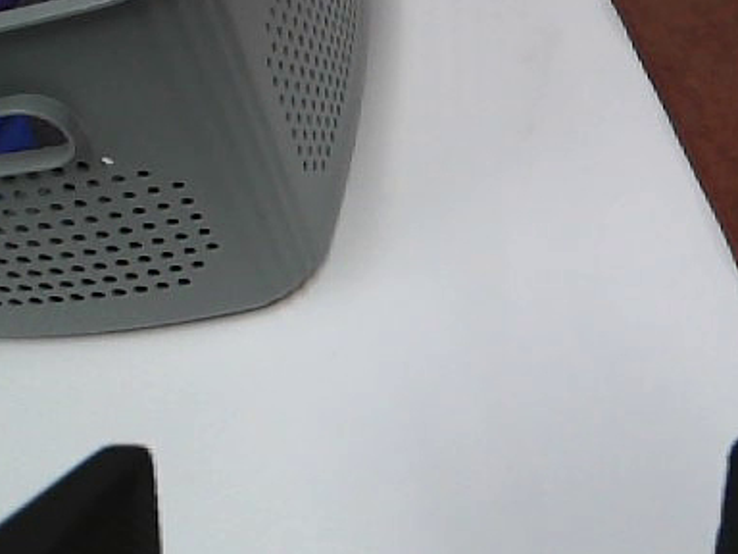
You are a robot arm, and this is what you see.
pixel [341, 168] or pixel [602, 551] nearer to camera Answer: pixel [602, 551]
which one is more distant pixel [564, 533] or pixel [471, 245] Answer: pixel [471, 245]
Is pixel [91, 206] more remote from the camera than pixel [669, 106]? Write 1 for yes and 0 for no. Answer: 0
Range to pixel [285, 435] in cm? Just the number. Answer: 42.9
